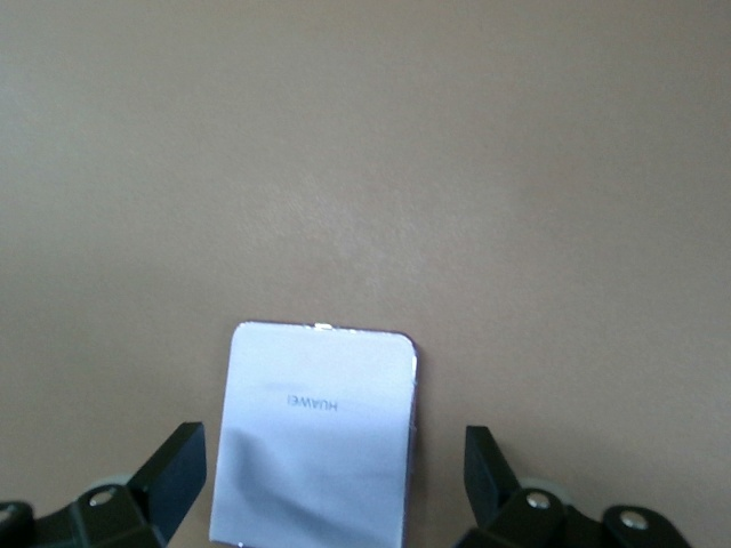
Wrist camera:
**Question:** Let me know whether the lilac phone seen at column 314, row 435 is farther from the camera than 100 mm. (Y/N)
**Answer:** Y

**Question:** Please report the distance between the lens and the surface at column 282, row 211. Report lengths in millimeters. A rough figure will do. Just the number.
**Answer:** 201

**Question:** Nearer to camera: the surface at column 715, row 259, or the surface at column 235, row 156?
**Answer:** surface at column 715, row 259

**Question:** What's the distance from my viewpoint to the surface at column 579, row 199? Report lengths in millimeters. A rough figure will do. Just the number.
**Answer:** 183

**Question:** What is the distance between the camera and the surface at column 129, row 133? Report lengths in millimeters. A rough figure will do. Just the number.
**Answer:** 219

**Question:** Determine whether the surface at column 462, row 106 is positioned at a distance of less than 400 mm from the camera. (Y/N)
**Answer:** Y

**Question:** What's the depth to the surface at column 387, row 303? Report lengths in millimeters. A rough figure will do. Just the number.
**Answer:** 187

